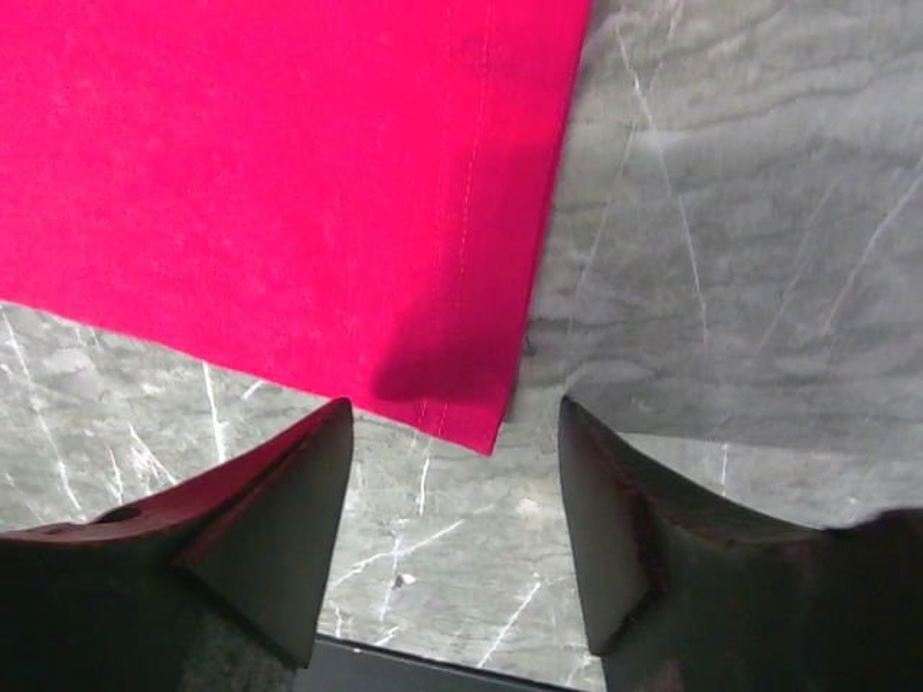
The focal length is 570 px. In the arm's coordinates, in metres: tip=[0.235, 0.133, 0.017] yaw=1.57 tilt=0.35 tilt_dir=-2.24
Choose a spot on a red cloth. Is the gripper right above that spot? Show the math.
Red cloth: pixel (293, 193)
Where the gripper would land: (457, 404)
Error right in the picture ~ -0.038 m
Error up in the picture ~ 0.055 m
Picture right, in the arm's axes = (cos(yaw), sin(yaw)) = (cos(1.57), sin(1.57)) = (0.001, 1.000)
Picture up, in the arm's axes = (-sin(yaw), cos(yaw)) = (-1.000, 0.001)
Move = error right * picture right + error up * picture up = -0.038 * (0.001, 1.000) + 0.055 * (-1.000, 0.001) = (-0.055, -0.038) m
Target = tip + move = (0.235, 0.133) + (-0.055, -0.038) = (0.180, 0.095) m
Length of the move = sqrt((-0.055)**2 + (-0.038)**2) = 0.067 m
Lined up (within 0.02 m)? 0.067 >= 0.02, so no
